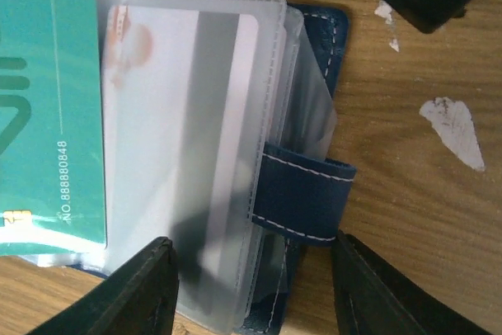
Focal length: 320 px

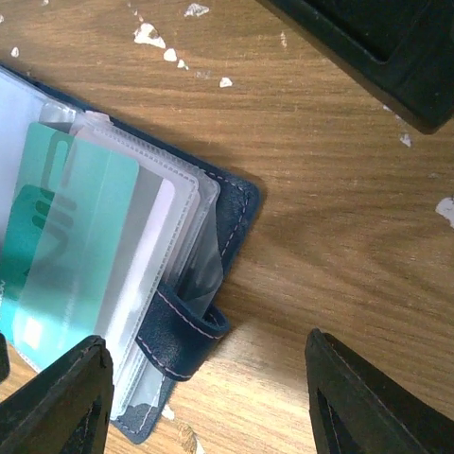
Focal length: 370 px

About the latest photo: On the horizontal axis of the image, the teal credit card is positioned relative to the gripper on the left.
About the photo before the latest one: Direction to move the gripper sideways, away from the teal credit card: right.
